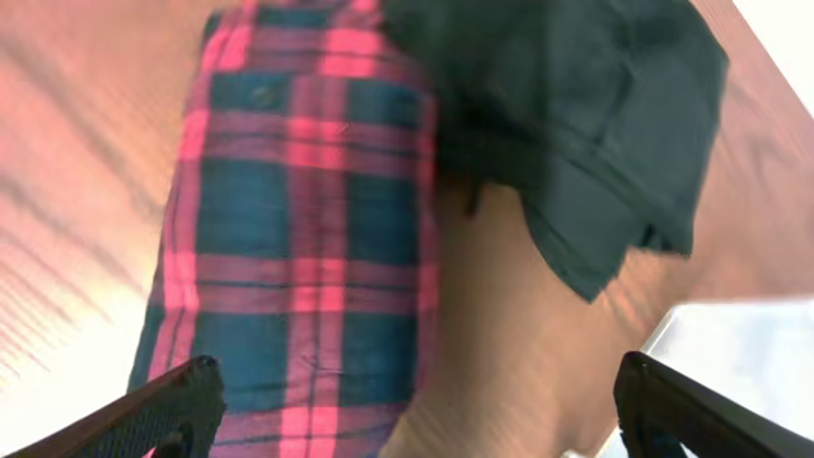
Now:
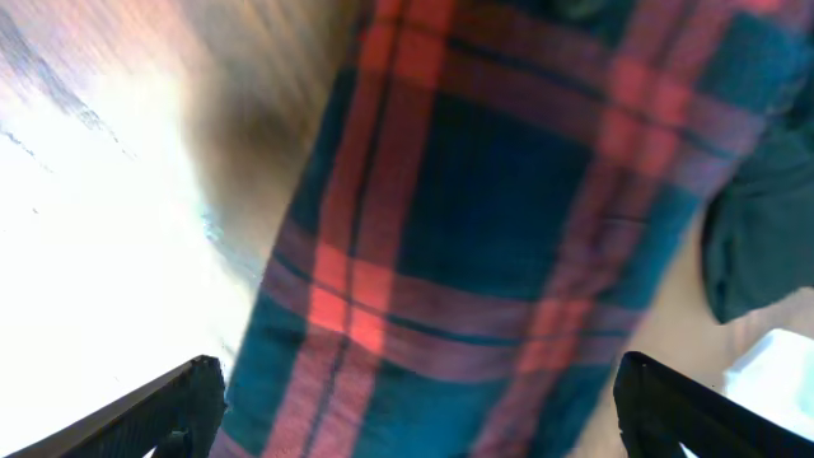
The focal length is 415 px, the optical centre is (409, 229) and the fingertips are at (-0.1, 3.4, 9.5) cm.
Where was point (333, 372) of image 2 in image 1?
[176, 329]
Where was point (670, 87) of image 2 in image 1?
[332, 123]
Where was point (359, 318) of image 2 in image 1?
[186, 291]
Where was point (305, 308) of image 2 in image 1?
[163, 297]
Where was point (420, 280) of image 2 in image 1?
[209, 254]
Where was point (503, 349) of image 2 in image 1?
[267, 291]
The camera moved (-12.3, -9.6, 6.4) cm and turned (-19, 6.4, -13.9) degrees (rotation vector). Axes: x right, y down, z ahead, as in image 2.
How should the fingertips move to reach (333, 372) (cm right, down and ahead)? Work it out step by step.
Same point in image 1: (176, 329)
Lens distortion: small
Without the rotation = (176, 329) rotated by (19, -6.4, 13.9) degrees = (110, 124)
Disparity in y = 124 - 372 = -248 px
Pixels from centre = 124 - 229 = -105 px
Depth = (focal length × move down - pixels from centre × move ahead) / disparity = (415 × (-9.6) - (-105) × 6.4) / (-248) = (-3984 - (-672)) / (-248) = -3312 / (-248) = 13.4 cm
Right of the camera = (x - centre x) × depth / focal length = (333 - 409) × 13.4 / 415 = -2.5 cm
Down from the camera = (y - centre y) × depth / focal length = (372 - 229) × 13.4 / 415 = 4.6 cm
Offset = (right, down, depth) - fingertips = (-2.5, 4.6, 13.4) - (-0.1, 3.4, 9.5) = (-2.4, 1.2, 3.9) cm
Between the fingers? no
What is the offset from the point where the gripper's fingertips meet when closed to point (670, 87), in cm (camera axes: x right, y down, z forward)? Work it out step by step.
Same point in image 1: (332, 123)
Lens distortion: small
Without the rotation = (332, 123) rotated by (19, -6.4, 13.9) degrees = (318, -74)
Disparity in x = 318 - 670 = -352 px
Pixels from centre = 318 - 409 = -91 px
Depth = (focal length × move right - pixels from centre × move ahead) / disparity = (415 × (-12.3) - (-91) × 6.4) / (-352) = (-5104.5 - (-582.4)) / (-352) = -4522.1 / (-352) = 12.8 cm
Right of the camera ≈ 8.2 cm
Down from the camera ≈ -4.5 cm
Offset = (right, down, depth) - fingertips = (8.2, -4.5, 12.8) - (-0.1, 3.4, 9.5) = (8.3, -7.9, 3.3) cm
Between the fingers? no
